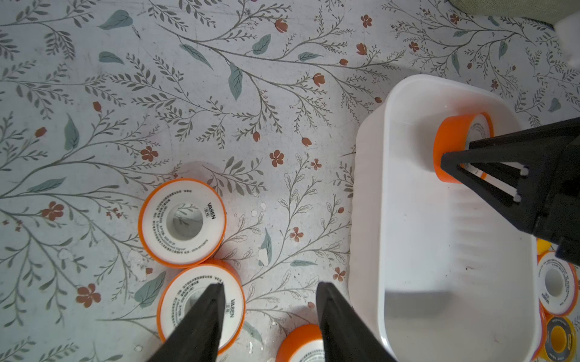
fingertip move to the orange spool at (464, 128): 184 millimeters right, 39 millimeters up and 136 millimeters forward
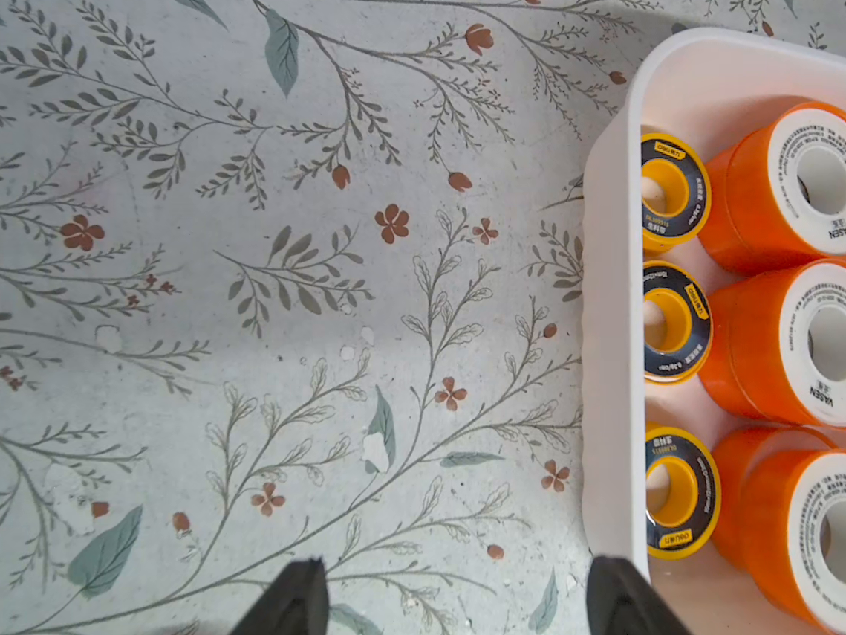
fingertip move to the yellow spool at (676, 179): 103 millimeters right, 27 millimeters up and 188 millimeters forward
